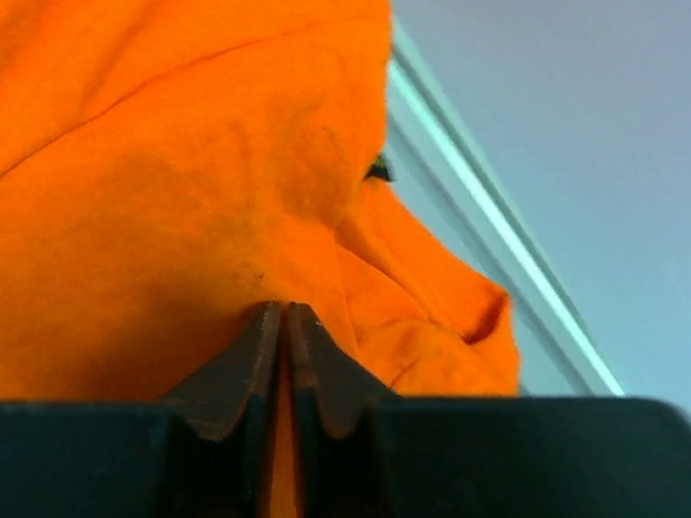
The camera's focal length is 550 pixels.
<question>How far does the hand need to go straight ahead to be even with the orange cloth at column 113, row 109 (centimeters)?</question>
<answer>2.5 centimeters</answer>
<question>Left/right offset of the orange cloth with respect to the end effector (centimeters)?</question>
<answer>Left by 4.0 centimeters</answer>
